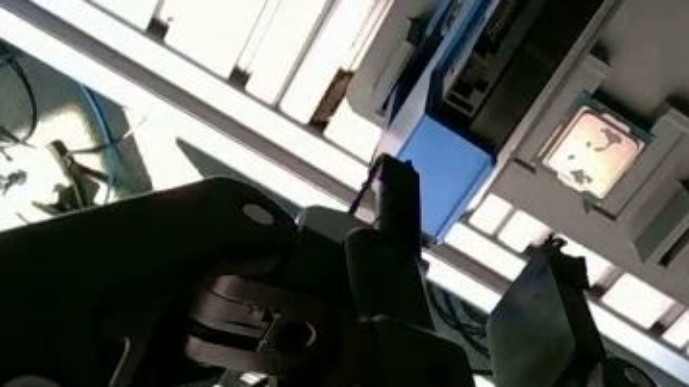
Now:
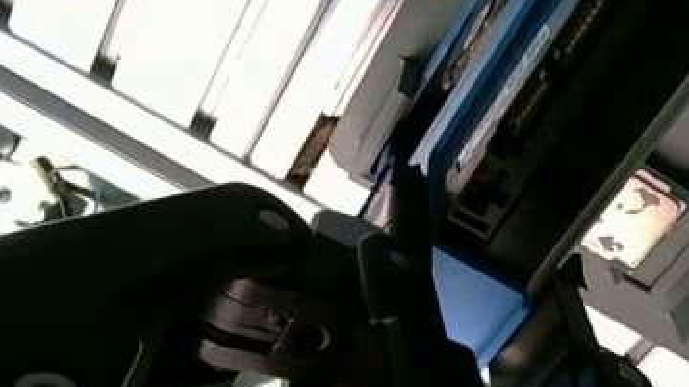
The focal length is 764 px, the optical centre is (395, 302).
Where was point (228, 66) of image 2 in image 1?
[262, 26]
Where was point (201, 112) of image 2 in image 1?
[237, 68]
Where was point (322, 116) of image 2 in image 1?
[340, 70]
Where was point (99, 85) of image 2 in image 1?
[153, 41]
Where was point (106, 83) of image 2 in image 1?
[160, 40]
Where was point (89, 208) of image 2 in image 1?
[101, 192]
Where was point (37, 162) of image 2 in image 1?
[52, 146]
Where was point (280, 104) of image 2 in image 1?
[305, 59]
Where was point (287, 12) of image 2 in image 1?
out of view
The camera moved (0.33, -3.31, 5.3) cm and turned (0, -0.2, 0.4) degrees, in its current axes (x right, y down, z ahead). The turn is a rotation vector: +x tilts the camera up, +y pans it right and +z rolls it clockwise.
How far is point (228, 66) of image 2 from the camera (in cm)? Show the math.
Same point in image 1: (262, 26)
Lens distortion: small
With the camera's turn undone = (262, 26) rotated by (0, 0.2, -0.4) degrees = (263, 27)
Shift in y = 27 - 66 = -39 px
Pixels from centre = 27 - 302 = -275 px
Depth = (focal length * move down - pixels from centre * move ahead) / shift = (764 * (-3.31) - (-275) * 5.3) / (-39) = (-2528.84 - (-1457.5)) / (-39) = -1071.34 / (-39) = 27.5 cm
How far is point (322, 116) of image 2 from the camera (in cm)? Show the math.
Same point in image 1: (340, 70)
Lens distortion: small
With the camera's turn undone = (340, 70) rotated by (0, 0.2, -0.4) degrees = (341, 70)
Shift in y = 70 - 116 = -46 px
Pixels from centre = 70 - 302 = -232 px
Depth = (focal length * move down - pixels from centre * move ahead) / shift = (764 * (-3.31) - (-232) * 5.3) / (-46) = (-2528.84 - (-1229.6)) / (-46) = -1299.24 / (-46) = 28.2 cm
